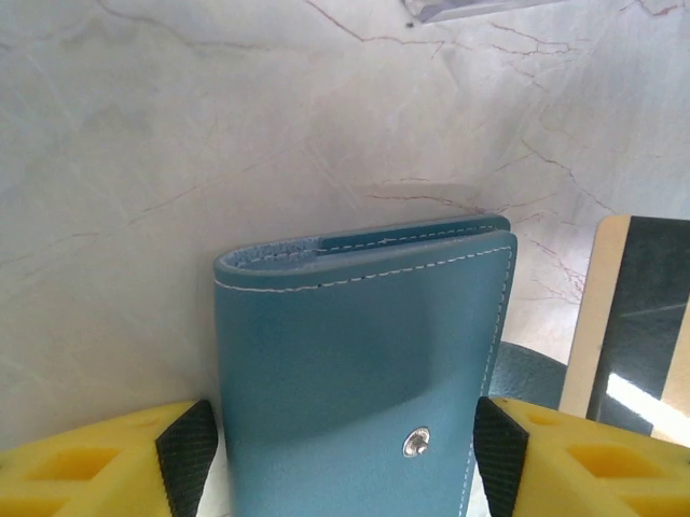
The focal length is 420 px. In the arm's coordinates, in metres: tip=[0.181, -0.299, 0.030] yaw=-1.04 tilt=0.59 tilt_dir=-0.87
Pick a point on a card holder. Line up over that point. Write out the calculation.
Card holder: pixel (361, 367)
Going straight down, the gripper lands at: (342, 419)
Gap right in the image: about 0.004 m
Gap up in the image: about 0.013 m
Image right, in the arm's axes = (cos(yaw), sin(yaw)) = (cos(-1.04), sin(-1.04)) = (0.506, -0.862)
Image up, in the arm's axes = (-sin(yaw), cos(yaw)) = (0.862, 0.506)
Move = gap right * image right + gap up * image up = 0.004 * (0.506, -0.862) + 0.013 * (0.862, 0.506) = (0.013, 0.003) m
New position = tip + move = (0.181, -0.299) + (0.013, 0.003) = (0.194, -0.296) m
Distance to move = sqrt(0.013^2 + 0.003^2) = 0.013 m
Lined up to begin with (within 0.02 m)? 0.013 < 0.02, so yes
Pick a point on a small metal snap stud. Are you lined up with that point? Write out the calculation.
Small metal snap stud: pixel (415, 442)
Going straight down, the gripper lands at: (342, 419)
Gap right in the image: about 0.020 m
Gap up in the image: about -0.015 m
Image right, in the arm's axes = (cos(yaw), sin(yaw)) = (cos(-1.04), sin(-1.04)) = (0.506, -0.862)
Image up, in the arm's axes = (-sin(yaw), cos(yaw)) = (0.862, 0.506)
Move = gap right * image right + gap up * image up = 0.020 * (0.506, -0.862) + (-0.015) * (0.862, 0.506) = (-0.003, -0.025) m
New position = tip + move = (0.181, -0.299) + (-0.003, -0.025) = (0.178, -0.324) m
Distance to move = sqrt((-0.003)^2 + (-0.025)^2) = 0.025 m
Lined up (within 0.02 m)? 0.025 >= 0.02, so no
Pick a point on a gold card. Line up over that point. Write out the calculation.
Gold card: pixel (625, 324)
Going straight down, the gripper lands at: (342, 419)
Gap right in the image: about 0.050 m
Gap up in the image: about 0.022 m
Image right, in the arm's axes = (cos(yaw), sin(yaw)) = (cos(-1.04), sin(-1.04)) = (0.506, -0.862)
Image up, in the arm's axes = (-sin(yaw), cos(yaw)) = (0.862, 0.506)
Move = gap right * image right + gap up * image up = 0.050 * (0.506, -0.862) + 0.022 * (0.862, 0.506) = (0.044, -0.032) m
New position = tip + move = (0.181, -0.299) + (0.044, -0.032) = (0.225, -0.331) m
Distance to move = sqrt(0.044^2 + (-0.032)^2) = 0.054 m
Lined up to begin with (within 0.02 m)? 0.054 >= 0.02, so no
